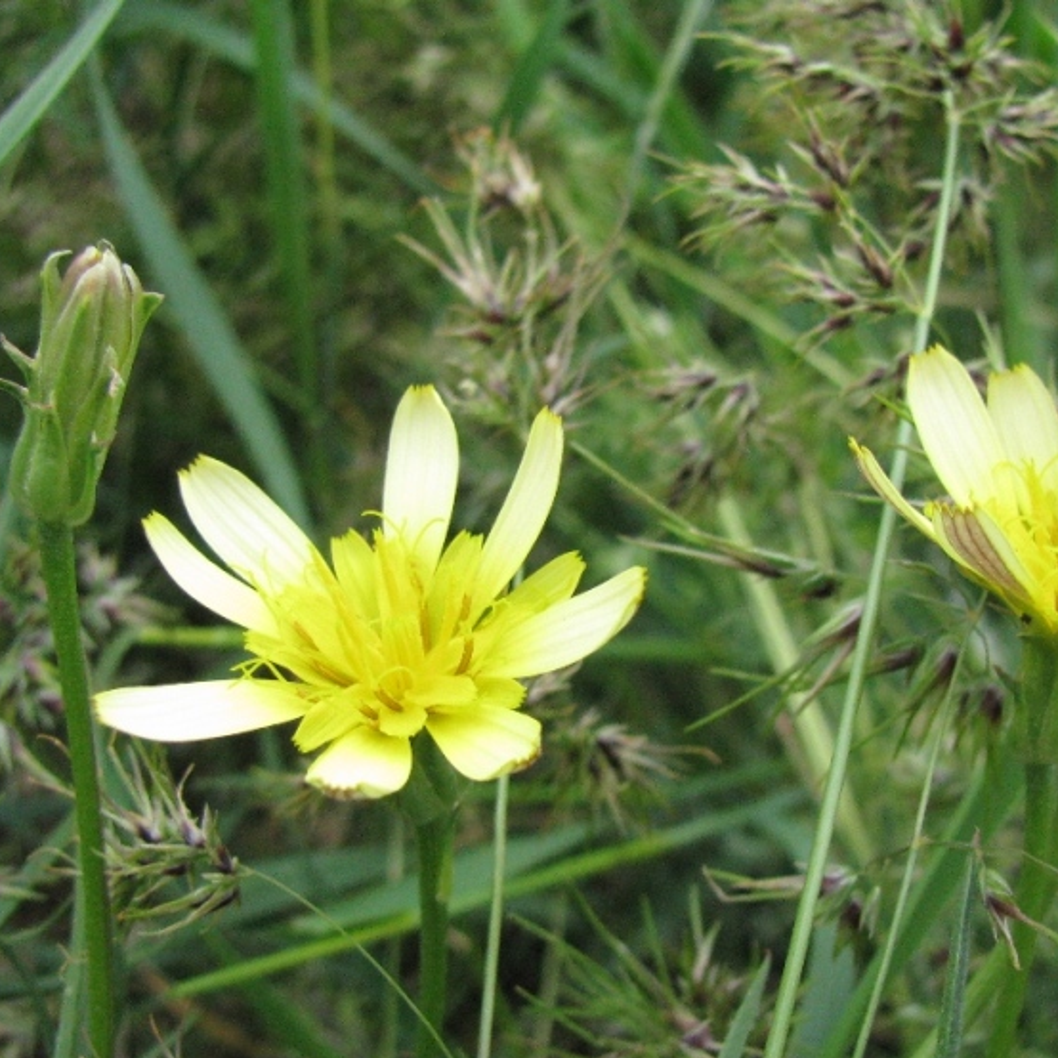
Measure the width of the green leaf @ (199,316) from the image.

5 mm.

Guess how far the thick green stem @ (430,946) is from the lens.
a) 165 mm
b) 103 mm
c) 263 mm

a)

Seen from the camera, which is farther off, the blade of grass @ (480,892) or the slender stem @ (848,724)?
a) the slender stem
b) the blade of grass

b)

